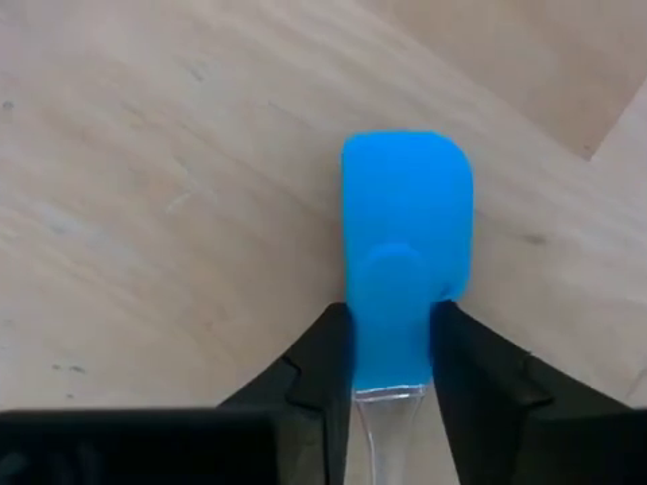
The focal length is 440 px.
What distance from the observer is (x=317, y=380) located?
0.066 meters

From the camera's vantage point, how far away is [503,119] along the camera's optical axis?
0.096m

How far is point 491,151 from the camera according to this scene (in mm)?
97

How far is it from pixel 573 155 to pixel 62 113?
11.2cm

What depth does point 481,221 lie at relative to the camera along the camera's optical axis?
3.76 inches

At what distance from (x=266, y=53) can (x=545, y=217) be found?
0.239 feet

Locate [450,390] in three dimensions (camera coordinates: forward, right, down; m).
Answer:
(0.083, 0.025, 0.029)

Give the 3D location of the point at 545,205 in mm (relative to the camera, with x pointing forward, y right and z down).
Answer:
(94, 49, -8)

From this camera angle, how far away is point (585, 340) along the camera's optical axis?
0.317 feet

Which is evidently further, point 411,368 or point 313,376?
point 411,368

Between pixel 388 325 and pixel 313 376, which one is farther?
pixel 388 325

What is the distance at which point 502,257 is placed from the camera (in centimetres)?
9.6

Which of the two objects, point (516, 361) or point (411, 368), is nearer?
point (516, 361)

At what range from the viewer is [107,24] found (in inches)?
3.78

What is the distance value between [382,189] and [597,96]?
0.050 meters

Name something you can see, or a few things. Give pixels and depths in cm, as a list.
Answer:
- blue spatula [406, 229]: 9.7 cm

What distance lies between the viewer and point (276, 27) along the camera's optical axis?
99 millimetres
